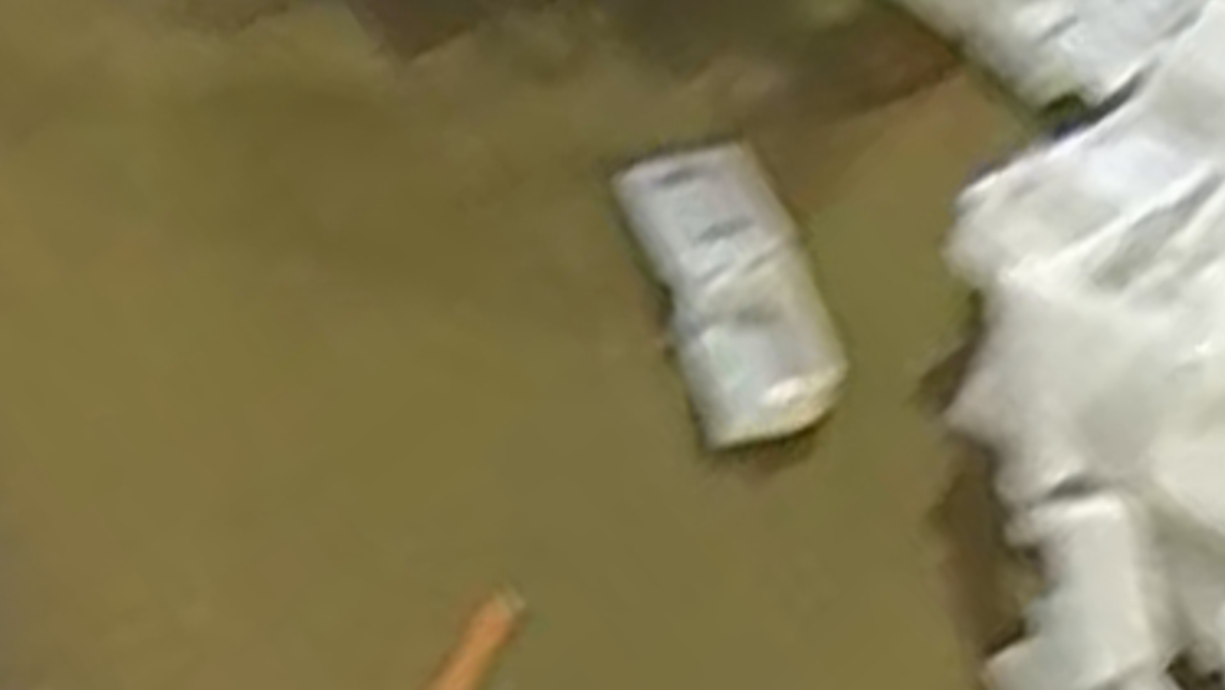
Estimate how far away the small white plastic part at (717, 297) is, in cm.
39.4
